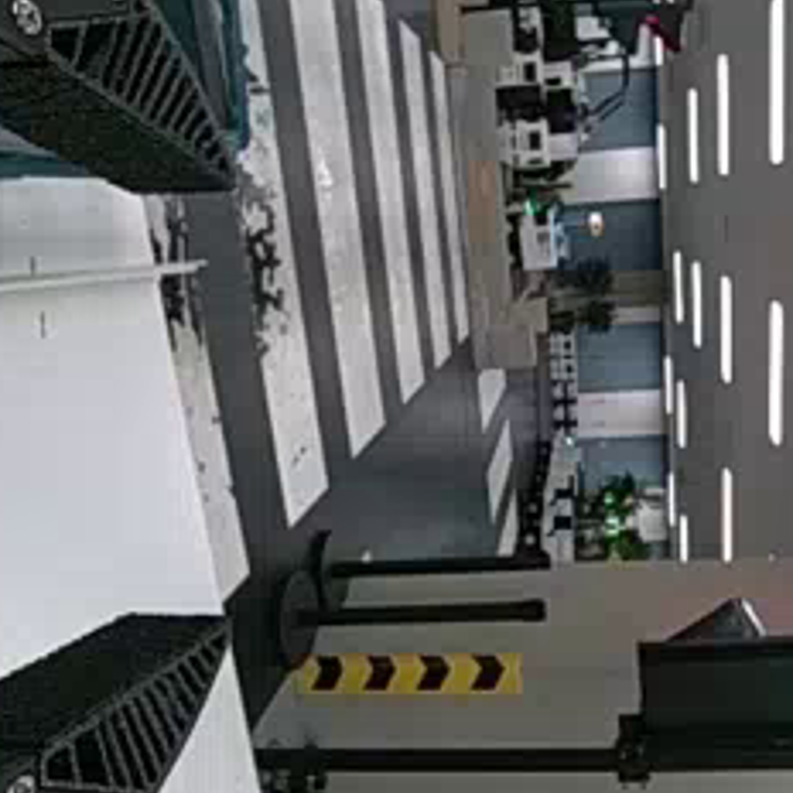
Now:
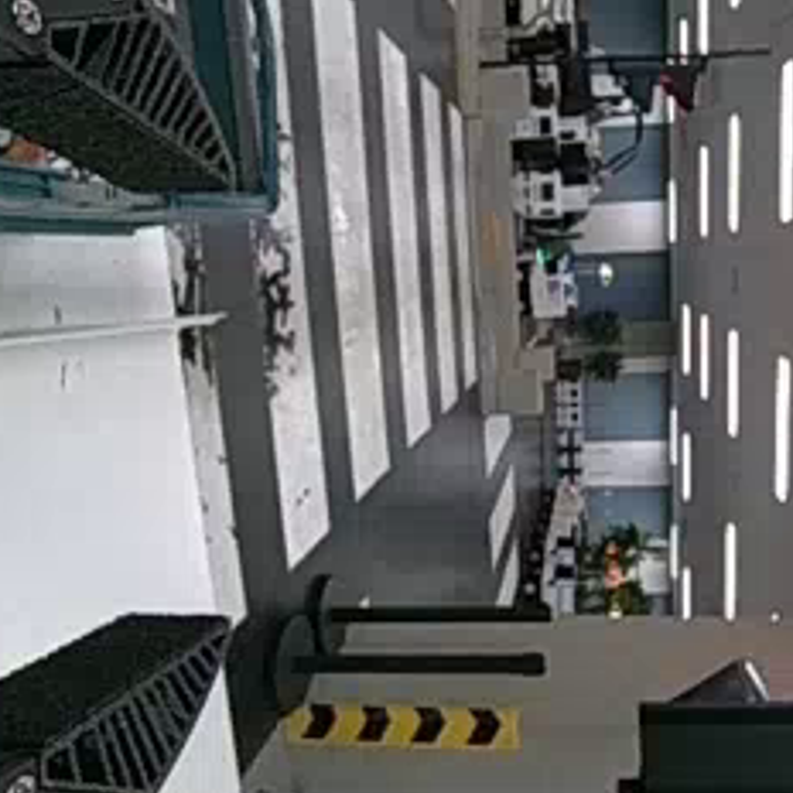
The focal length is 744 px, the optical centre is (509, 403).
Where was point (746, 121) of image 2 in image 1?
[734, 61]
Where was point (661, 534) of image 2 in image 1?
[658, 483]
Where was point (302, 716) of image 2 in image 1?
[310, 668]
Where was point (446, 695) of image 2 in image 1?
[448, 643]
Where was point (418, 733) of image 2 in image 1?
[423, 680]
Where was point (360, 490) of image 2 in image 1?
[357, 446]
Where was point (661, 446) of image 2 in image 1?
[656, 395]
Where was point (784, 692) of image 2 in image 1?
[780, 626]
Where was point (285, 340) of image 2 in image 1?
[273, 298]
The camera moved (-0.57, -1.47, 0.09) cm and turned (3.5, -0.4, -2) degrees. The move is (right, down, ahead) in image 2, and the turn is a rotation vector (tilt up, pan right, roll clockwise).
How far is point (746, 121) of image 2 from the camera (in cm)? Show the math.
Same point in image 1: (734, 61)
Lens distortion: small
Without the rotation = (734, 61) rotated by (-3.5, 0.4, 2) degrees = (745, 122)
Disparity in x = 745 - 746 = -1 px, too small to triangulate
Estimated depth: about 748.9 cm
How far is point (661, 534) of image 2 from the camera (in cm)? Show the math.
Same point in image 1: (658, 483)
Lens distortion: small
Without the rotation = (658, 483) rotated by (-3.5, 0.4, 2) degrees = (661, 535)
Disparity in y = 535 - 534 = 1 px, too small to triangulate
Estimated depth: about 1172.8 cm
